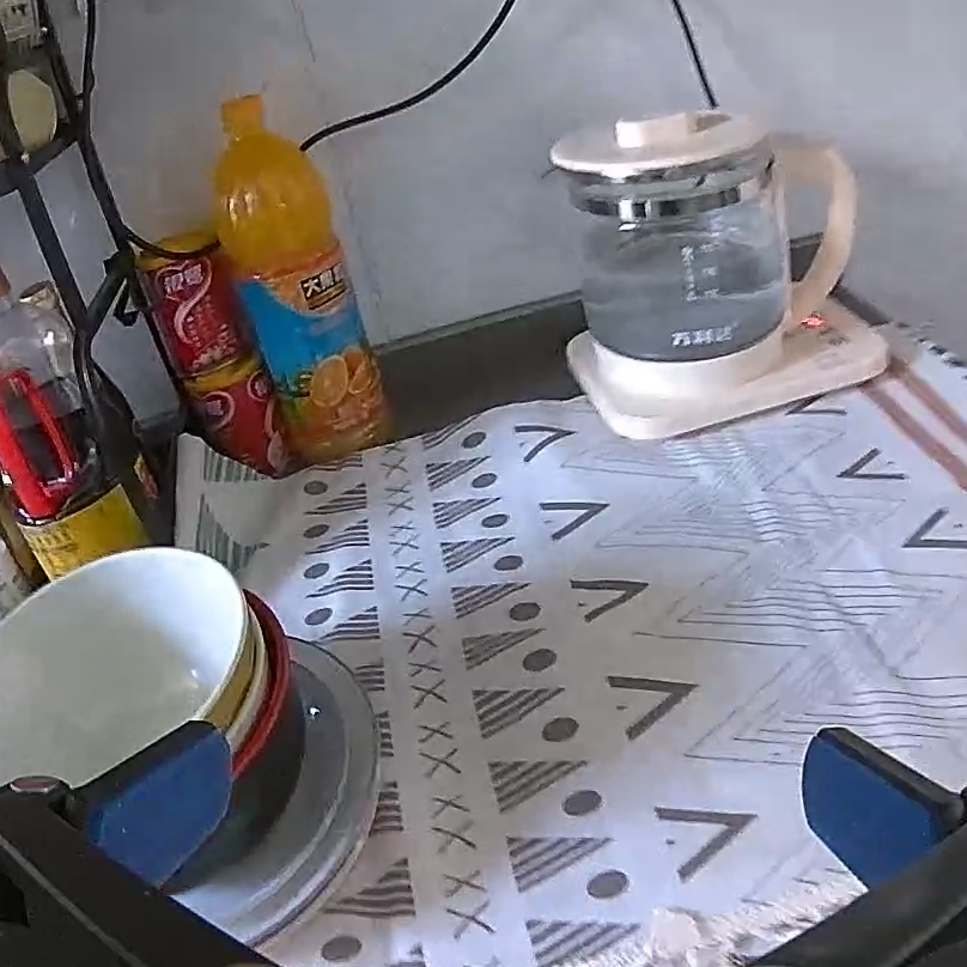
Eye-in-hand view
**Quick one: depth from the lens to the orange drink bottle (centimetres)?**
Roughly 58.1 cm.

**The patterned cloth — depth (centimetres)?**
Roughly 49.0 cm.

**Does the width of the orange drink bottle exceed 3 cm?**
Yes.

